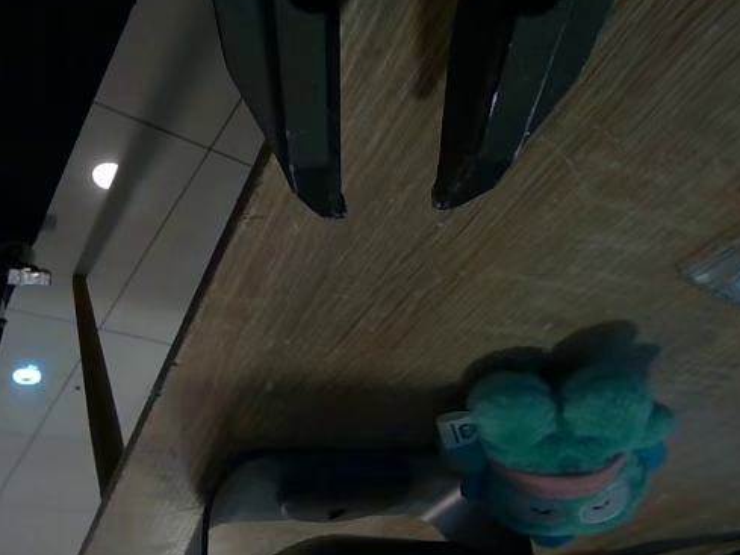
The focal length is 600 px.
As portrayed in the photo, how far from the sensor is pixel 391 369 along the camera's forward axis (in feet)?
0.757

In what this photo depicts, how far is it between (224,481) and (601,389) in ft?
0.526

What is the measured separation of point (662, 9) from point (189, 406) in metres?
0.189

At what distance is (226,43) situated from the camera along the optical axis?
0.074 m

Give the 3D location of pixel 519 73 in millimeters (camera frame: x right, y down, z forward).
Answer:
(18, -25, 76)

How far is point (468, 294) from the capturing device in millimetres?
201

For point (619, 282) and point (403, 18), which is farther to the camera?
point (619, 282)

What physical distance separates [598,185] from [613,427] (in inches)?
4.14

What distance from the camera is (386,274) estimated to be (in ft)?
0.606

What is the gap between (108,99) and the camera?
871 millimetres

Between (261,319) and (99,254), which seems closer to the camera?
(261,319)

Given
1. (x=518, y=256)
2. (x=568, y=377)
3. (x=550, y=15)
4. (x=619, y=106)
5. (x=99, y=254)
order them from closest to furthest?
1. (x=550, y=15)
2. (x=619, y=106)
3. (x=518, y=256)
4. (x=568, y=377)
5. (x=99, y=254)

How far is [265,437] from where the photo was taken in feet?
0.832

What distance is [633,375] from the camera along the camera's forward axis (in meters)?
0.234

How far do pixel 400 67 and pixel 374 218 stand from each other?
46 millimetres

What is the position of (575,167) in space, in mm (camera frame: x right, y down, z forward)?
(54, -29, 164)

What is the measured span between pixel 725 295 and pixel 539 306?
7.3cm

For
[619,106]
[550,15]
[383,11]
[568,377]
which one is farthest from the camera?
[568,377]

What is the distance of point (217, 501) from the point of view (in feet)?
0.865

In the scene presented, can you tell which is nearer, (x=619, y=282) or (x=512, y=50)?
(x=512, y=50)

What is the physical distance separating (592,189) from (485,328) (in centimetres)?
6.8

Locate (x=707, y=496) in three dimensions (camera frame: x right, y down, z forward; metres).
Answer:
(0.243, 0.158, 0.449)

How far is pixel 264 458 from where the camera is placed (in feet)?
0.849
